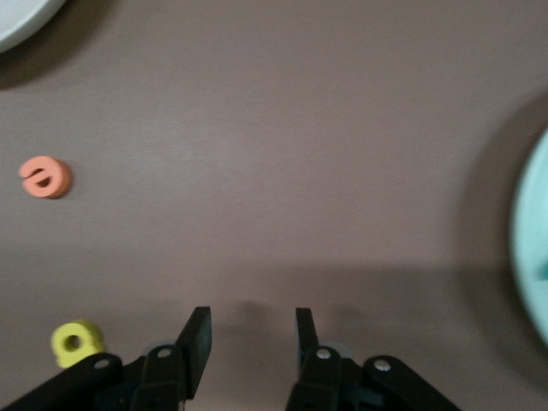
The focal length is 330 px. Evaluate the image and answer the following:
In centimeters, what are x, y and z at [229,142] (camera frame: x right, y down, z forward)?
(-2.9, -4.0, 20.5)

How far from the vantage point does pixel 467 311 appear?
193 millimetres

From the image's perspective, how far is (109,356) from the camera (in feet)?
0.372

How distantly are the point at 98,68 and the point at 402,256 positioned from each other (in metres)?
0.223

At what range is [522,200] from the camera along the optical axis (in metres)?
0.167

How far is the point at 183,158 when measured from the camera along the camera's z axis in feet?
0.676

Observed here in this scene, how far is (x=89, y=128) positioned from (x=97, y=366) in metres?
0.157

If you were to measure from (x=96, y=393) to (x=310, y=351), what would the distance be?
0.228ft

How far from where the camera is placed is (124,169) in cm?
20.8

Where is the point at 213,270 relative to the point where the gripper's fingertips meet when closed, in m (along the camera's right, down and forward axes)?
(-0.028, -0.021, 0.040)

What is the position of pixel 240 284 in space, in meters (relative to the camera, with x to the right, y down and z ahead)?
(-0.022, 0.048, 0.202)

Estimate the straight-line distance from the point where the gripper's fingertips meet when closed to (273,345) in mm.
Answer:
45

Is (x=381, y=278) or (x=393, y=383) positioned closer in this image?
(x=393, y=383)

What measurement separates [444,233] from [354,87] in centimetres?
10.3

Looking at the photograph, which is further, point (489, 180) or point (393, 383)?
point (489, 180)

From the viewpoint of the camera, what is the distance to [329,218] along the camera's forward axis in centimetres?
20.0

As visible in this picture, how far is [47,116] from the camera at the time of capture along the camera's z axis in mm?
211

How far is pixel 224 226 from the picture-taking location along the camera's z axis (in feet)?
0.668

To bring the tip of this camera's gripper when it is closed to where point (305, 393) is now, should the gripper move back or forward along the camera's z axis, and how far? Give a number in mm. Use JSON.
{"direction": "back", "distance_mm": 74}

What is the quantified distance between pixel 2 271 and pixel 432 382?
0.904 feet

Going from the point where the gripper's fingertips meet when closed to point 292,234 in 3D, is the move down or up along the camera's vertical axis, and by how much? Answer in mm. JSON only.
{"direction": "up", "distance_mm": 43}

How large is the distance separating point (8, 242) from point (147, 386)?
18.1cm

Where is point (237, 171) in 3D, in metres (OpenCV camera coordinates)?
(-0.024, -0.022, 0.204)

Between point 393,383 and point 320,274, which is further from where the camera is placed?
point 320,274

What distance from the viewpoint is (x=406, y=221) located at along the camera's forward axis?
197 millimetres
